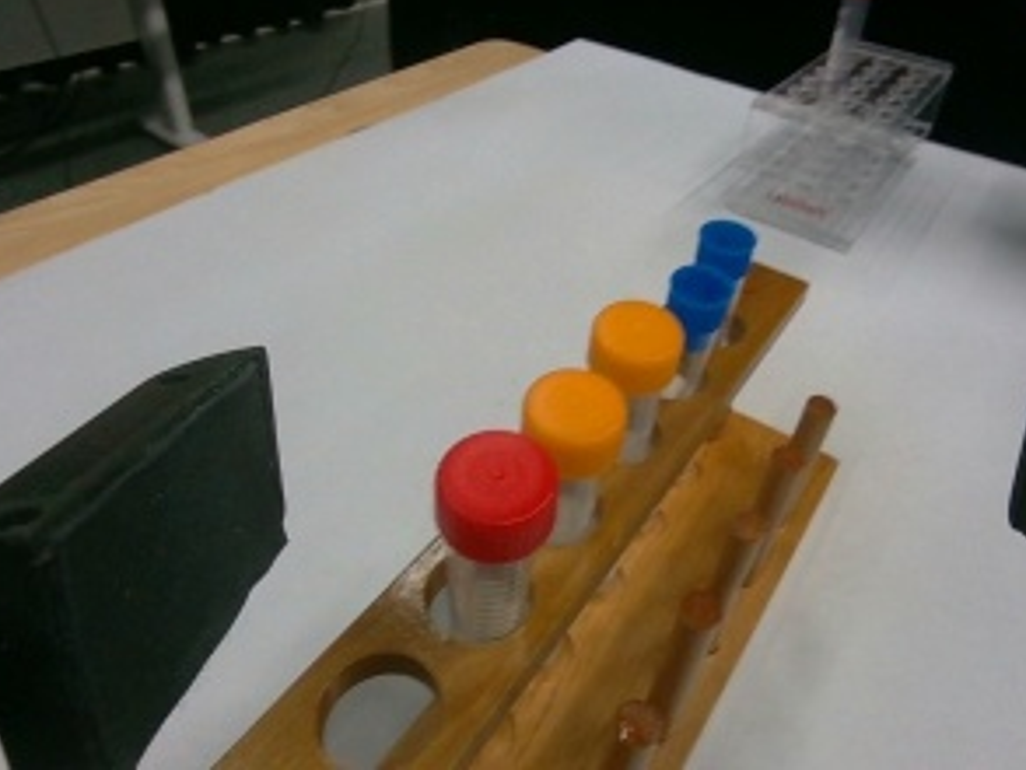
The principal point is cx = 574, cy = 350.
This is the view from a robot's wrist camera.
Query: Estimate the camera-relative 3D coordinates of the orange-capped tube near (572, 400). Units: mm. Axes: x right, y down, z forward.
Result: 0, 10, 149
